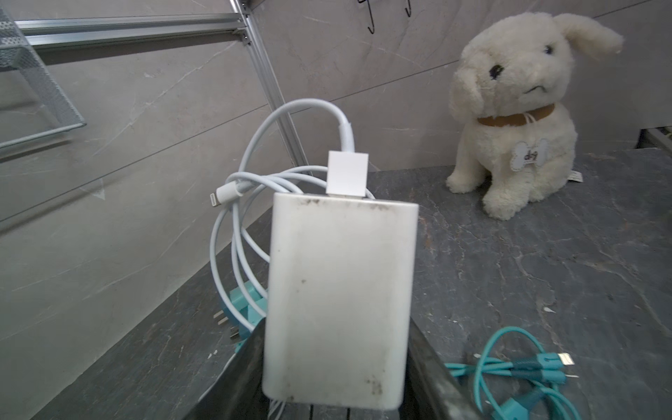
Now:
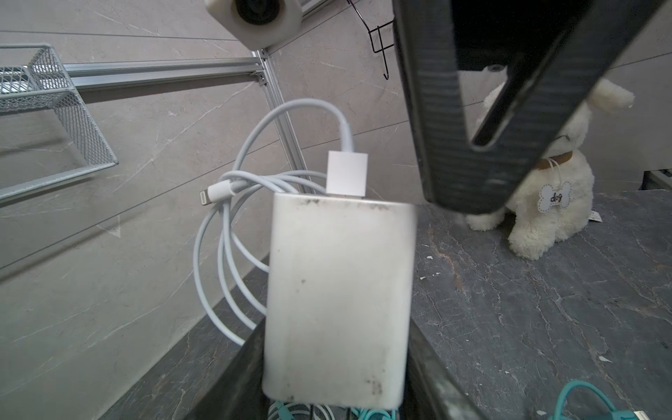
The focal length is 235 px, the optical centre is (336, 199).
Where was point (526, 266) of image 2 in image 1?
[496, 226]
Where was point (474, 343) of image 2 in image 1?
[430, 296]
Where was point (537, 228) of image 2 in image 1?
[510, 188]
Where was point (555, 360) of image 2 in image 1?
[502, 311]
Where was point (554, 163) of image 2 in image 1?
[531, 119]
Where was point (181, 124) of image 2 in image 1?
[159, 86]
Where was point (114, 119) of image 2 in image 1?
[86, 80]
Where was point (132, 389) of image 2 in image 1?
[127, 335]
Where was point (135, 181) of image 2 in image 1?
[115, 145]
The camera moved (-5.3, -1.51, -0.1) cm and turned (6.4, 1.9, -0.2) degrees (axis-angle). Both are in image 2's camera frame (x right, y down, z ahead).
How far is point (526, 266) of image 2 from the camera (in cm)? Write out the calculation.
In image 1: (496, 226)
Lens distortion: small
Corrected for the turn = (496, 226) rotated by (-6.4, -1.9, 0.2) degrees = (488, 253)
Parallax in x = 488 - 526 = -38 px
Pixels from centre = 488 - 336 = 152 px
Depth = (focal length * move right - pixels from centre * move ahead) / parallax = (235 * (-5.3) - 152 * (-0.1)) / (-38) = (-1245.5 - (-15.2)) / (-38) = -1230.3 / (-38) = 32.4 cm
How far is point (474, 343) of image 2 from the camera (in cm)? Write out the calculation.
In image 1: (430, 296)
Lens distortion: small, but non-square pixels can throw off triangulation
Depth by eye: about 25.7 cm
